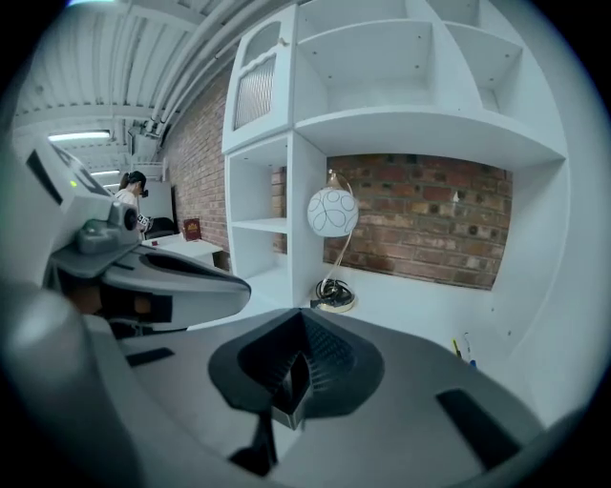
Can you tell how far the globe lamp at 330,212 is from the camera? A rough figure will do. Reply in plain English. I'd estimate 0.32 meters.
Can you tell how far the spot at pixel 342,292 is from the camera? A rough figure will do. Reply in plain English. I'd estimate 0.45 meters.
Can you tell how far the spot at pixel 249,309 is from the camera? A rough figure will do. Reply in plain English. I'd estimate 0.42 meters.
